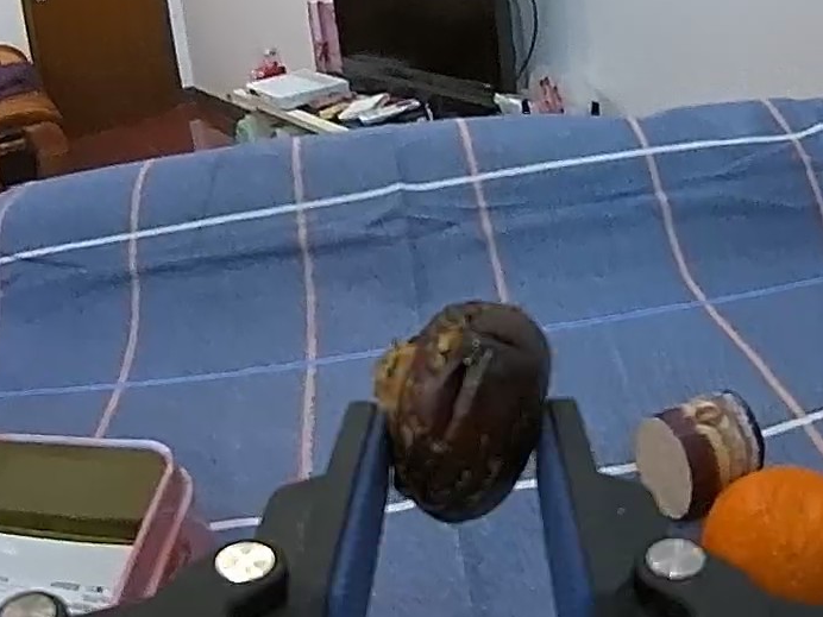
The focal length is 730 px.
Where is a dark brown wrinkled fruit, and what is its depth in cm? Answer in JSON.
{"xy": [465, 389], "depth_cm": 10.8}
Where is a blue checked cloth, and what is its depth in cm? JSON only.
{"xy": [815, 259], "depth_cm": 34.3}
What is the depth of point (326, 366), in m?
0.300
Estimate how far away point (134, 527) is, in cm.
20.4
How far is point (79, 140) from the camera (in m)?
3.764
